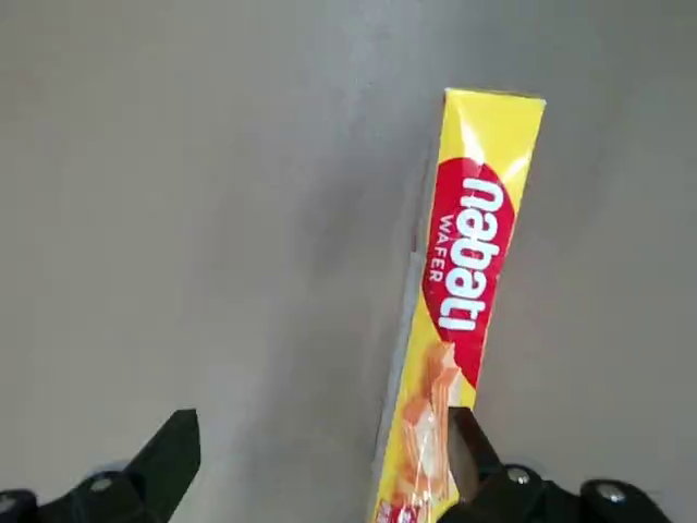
What's the left-right and up-down distance between where the gripper is pointing and the packet (cm)?

right: 5.7 / up: 10.2

